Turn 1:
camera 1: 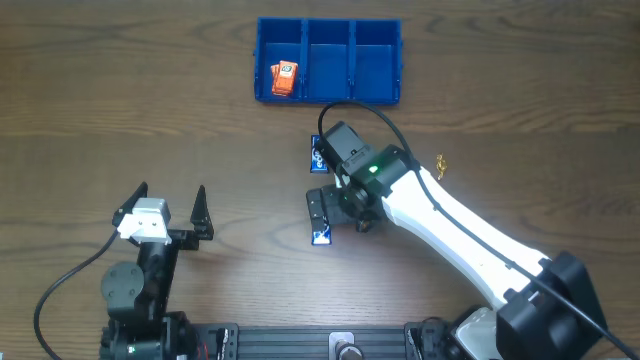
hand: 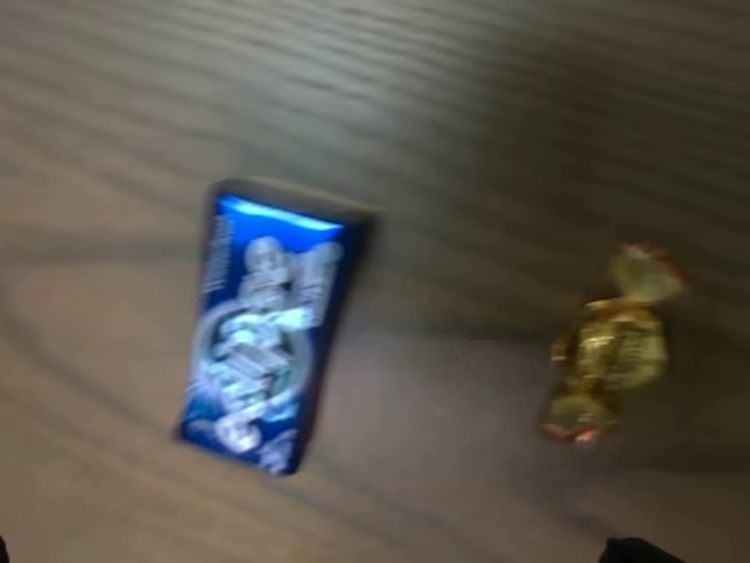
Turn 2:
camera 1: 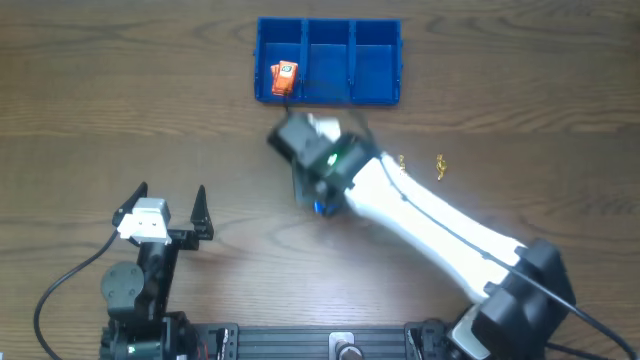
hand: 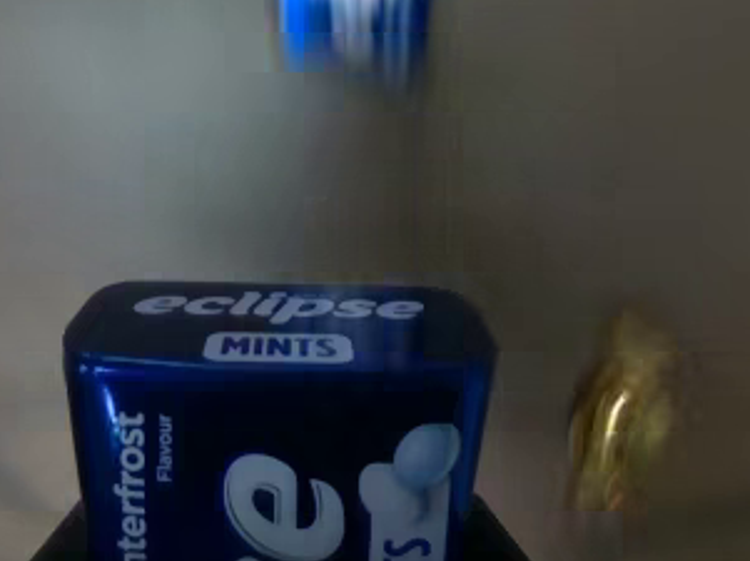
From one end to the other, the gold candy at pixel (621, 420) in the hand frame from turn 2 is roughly 5.9 cm.
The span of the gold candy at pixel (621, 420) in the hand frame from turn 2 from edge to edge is 2.8 cm.
